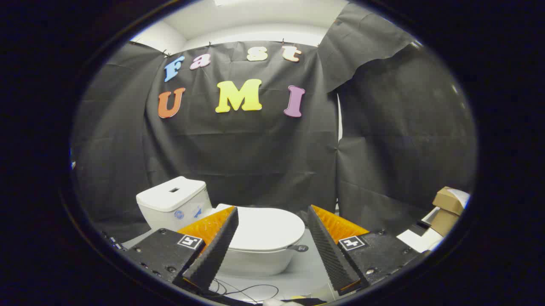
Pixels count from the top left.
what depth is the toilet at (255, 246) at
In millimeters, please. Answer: From the lens, the toilet at (255, 246) is about 378 millimeters away.
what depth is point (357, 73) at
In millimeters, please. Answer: From the lens, point (357, 73) is about 607 millimeters away.
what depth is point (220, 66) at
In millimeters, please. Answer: From the lens, point (220, 66) is about 950 millimeters away.
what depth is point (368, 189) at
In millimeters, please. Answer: From the lens, point (368, 189) is about 731 millimeters away.
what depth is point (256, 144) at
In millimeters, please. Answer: From the lens, point (256, 144) is about 1127 millimeters away.
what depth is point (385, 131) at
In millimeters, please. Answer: From the lens, point (385, 131) is about 557 millimeters away.
